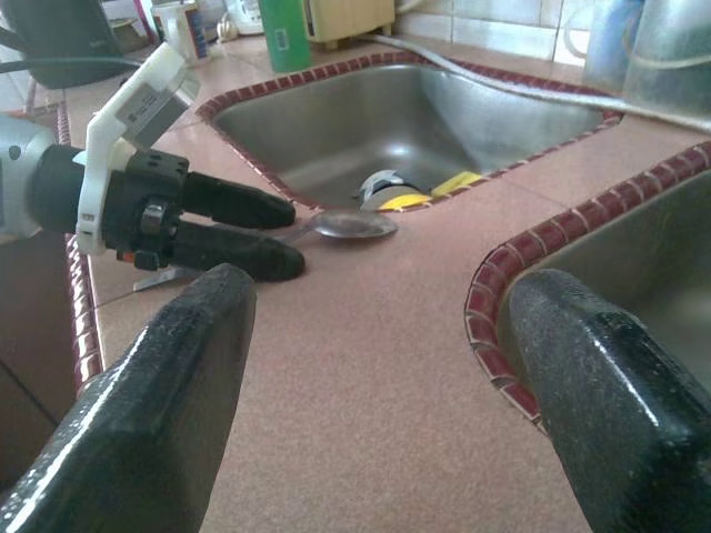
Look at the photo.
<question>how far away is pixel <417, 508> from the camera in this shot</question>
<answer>148 mm</answer>
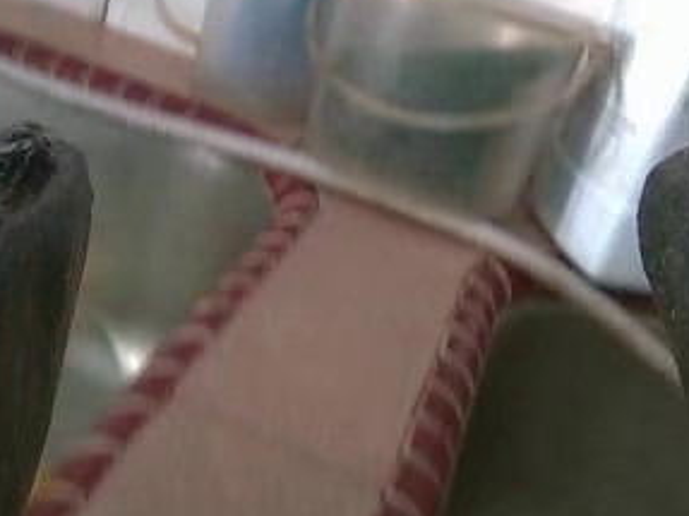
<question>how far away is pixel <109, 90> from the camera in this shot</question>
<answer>456 mm</answer>
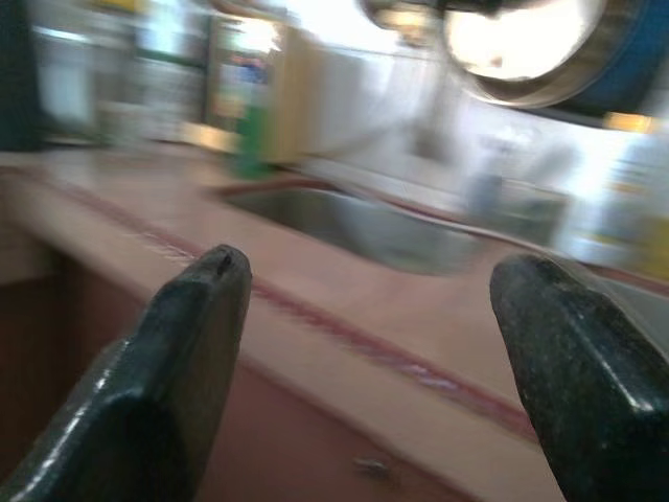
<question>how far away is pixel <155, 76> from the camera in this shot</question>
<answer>950 mm</answer>
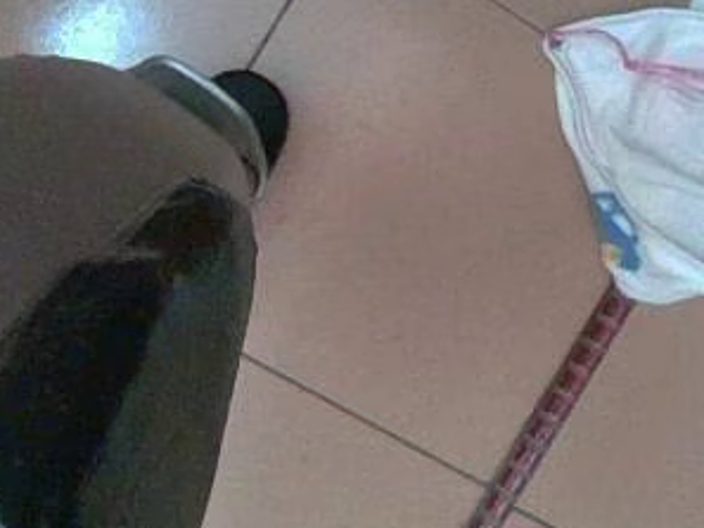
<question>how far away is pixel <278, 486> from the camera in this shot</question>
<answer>703 mm</answer>
